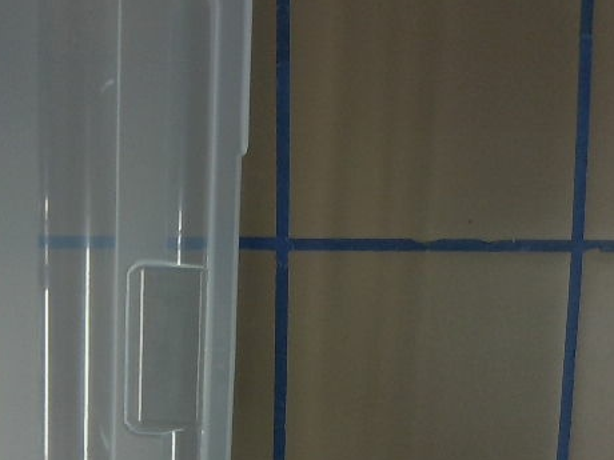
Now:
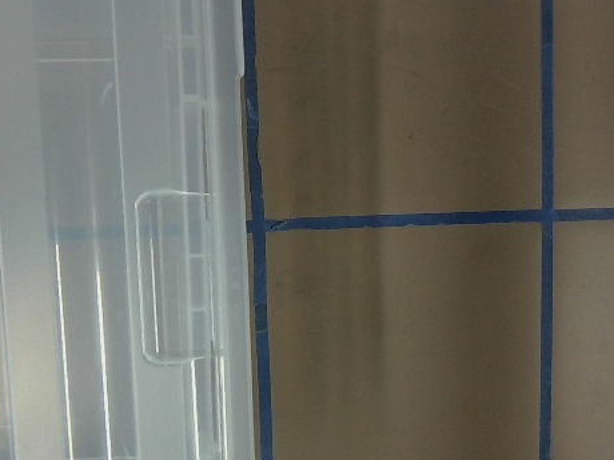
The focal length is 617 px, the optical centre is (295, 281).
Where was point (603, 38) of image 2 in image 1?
[344, 57]
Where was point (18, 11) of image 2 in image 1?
out of view
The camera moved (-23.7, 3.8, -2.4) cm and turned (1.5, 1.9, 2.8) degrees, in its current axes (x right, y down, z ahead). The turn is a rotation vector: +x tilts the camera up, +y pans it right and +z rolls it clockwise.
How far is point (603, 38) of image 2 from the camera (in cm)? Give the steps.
Same point in image 1: (344, 57)
Lens distortion: small
Without the rotation = (344, 57) rotated by (-1.5, -1.9, -2.8) degrees = (313, 74)
Disparity in x = 313 - 603 = -290 px
Pixels from centre = 313 - 295 = 18 px
Depth = (focal length × move right - pixels from centre × move ahead) / disparity = (617 × (-23.7) - 18 × (-2.4)) / (-290) = (-14622.9 - (-43.2)) / (-290) = -14579.7 / (-290) = 50.3 cm
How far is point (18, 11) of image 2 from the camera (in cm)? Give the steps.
Same point in image 1: out of view, so can't triangulate
Depth ≈ 41.3 cm
